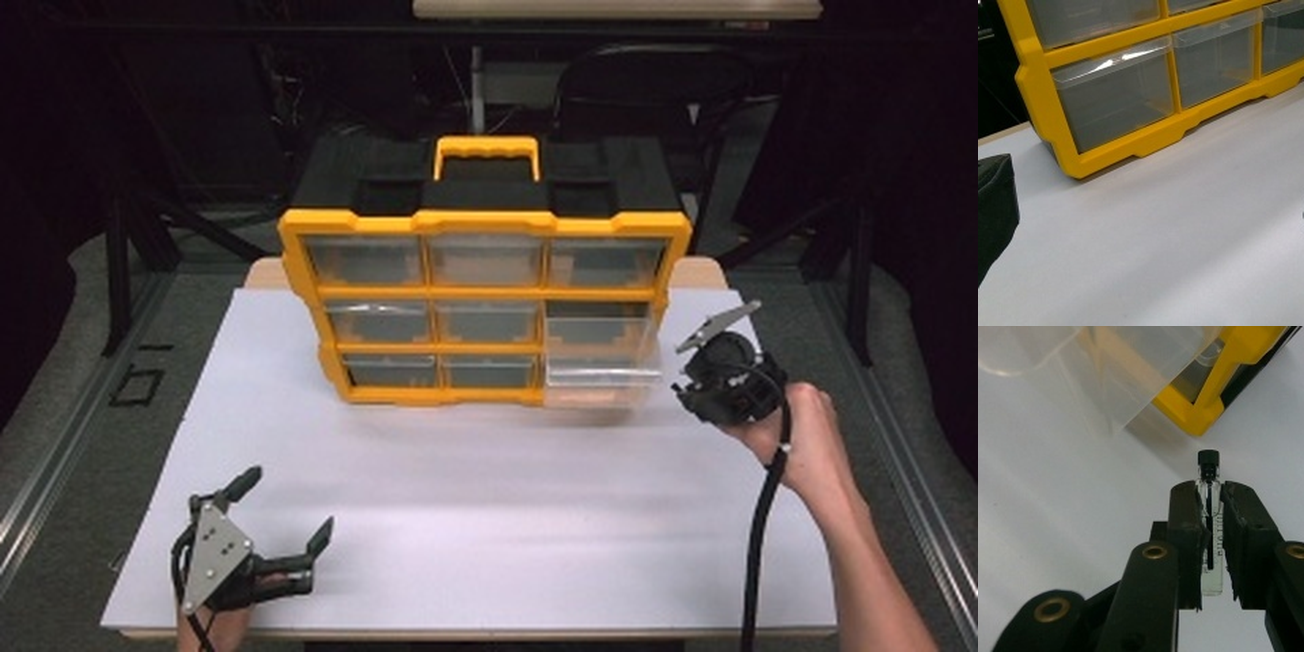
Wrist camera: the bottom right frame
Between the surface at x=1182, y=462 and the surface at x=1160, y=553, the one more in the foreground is the surface at x=1160, y=553.
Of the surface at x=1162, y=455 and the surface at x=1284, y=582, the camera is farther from the surface at x=1162, y=455.
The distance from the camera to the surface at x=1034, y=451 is 24 centimetres.
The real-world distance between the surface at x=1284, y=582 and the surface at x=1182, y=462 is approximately 19 centimetres.
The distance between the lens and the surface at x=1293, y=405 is 26 centimetres.
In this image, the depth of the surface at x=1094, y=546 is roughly 23 centimetres.
